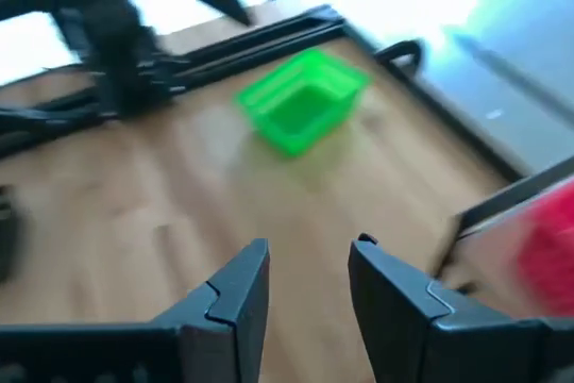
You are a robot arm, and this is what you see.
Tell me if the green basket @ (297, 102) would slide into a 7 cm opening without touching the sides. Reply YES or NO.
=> NO
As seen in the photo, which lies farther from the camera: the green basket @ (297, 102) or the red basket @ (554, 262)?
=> The green basket
